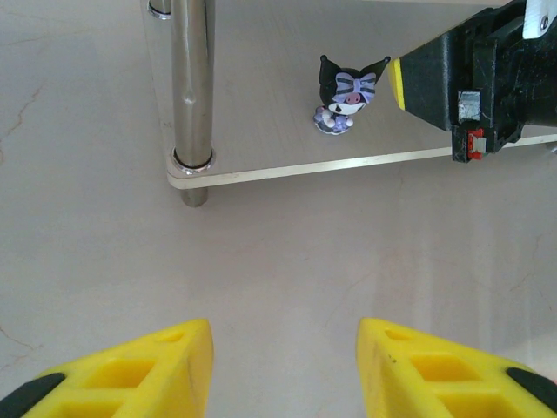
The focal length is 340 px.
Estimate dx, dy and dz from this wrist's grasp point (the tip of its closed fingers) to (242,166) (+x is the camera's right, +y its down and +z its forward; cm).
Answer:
(-2.9, -6.6, 15.9)

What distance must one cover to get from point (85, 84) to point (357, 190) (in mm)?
287

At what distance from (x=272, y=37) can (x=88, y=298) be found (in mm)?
273

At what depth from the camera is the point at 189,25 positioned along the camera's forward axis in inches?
5.67

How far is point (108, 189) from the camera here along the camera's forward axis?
292 mm

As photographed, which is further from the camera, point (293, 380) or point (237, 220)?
point (237, 220)

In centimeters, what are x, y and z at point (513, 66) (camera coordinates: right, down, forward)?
(11.5, -6.9, 16.6)

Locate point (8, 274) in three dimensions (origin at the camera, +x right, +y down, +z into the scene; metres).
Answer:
(-0.198, 0.048, 0.248)

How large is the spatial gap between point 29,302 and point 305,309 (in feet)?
0.674

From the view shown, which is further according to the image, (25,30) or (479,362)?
(25,30)

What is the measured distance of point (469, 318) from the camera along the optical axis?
1.022ft

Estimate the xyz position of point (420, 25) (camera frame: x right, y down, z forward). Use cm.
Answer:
(15.9, -20.5, 37.9)

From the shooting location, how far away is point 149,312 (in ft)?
0.844

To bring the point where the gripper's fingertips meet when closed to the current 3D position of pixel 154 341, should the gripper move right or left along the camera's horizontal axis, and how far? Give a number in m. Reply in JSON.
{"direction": "left", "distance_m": 0.030}

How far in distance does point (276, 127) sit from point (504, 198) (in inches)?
11.21

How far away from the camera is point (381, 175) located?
1.182ft

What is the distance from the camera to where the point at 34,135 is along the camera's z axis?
0.298m

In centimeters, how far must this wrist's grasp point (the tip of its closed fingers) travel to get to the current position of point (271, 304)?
19.1

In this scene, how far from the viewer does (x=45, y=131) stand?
0.302 m

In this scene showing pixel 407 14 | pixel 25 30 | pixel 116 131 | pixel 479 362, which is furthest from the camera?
pixel 407 14

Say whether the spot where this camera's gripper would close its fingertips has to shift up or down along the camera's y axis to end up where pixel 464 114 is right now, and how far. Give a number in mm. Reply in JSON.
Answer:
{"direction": "up", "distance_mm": 85}

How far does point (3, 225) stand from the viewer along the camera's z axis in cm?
26.2

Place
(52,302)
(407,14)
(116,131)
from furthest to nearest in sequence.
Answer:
(407,14) → (116,131) → (52,302)

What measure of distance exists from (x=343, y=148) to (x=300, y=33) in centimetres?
13.4

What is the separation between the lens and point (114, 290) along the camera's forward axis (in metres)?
0.259

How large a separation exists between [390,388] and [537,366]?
335mm

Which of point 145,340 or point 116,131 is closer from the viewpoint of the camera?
point 145,340
